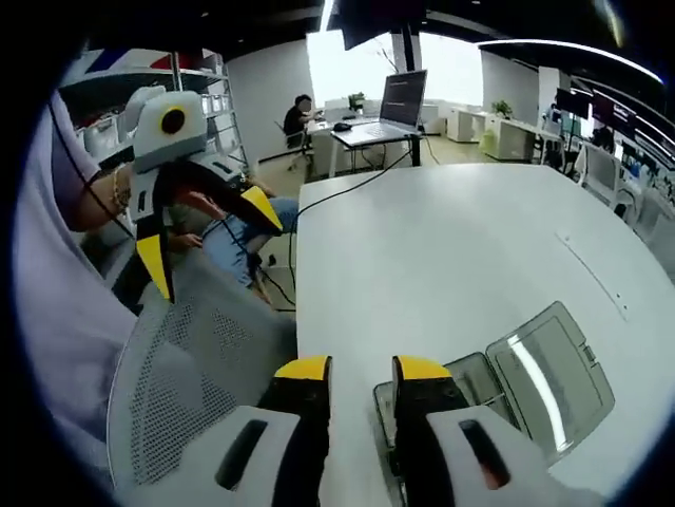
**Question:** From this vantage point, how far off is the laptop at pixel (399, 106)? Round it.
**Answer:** ~73 cm

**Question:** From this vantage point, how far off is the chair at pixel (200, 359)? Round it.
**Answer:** ~17 cm

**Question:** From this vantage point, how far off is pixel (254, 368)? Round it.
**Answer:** ~22 cm

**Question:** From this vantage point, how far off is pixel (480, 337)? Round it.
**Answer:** ~24 cm

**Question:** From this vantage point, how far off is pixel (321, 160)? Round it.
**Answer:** ~257 cm

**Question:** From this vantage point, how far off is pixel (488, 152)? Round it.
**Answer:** ~317 cm

